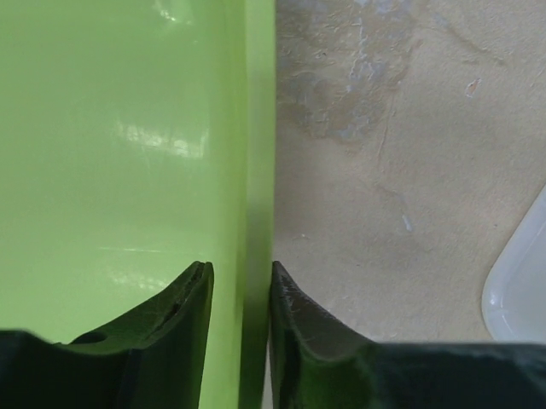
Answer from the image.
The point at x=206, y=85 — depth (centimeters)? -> 17.3 cm
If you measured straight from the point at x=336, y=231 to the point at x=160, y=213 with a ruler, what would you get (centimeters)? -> 9.1 cm
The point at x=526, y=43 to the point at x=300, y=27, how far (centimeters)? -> 10.9 cm
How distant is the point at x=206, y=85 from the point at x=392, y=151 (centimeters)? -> 9.8 cm
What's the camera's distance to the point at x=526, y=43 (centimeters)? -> 18.1 cm
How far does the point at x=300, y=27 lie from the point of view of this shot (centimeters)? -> 17.7 cm
